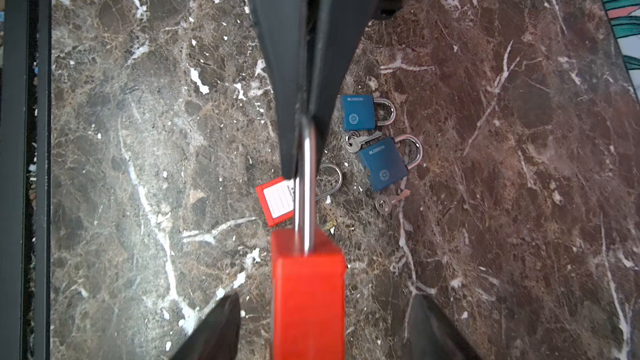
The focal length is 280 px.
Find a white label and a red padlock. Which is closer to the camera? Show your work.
White label: pixel (280, 195), depth ≈ 26.9 cm
Red padlock: pixel (307, 260), depth ≈ 7.7 cm
Depths: 7.7 < 26.9
Closer: red padlock
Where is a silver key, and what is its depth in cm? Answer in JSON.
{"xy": [354, 139], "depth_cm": 30.8}
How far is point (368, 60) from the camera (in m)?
0.333
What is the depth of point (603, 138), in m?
0.364
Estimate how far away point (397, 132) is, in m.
0.322
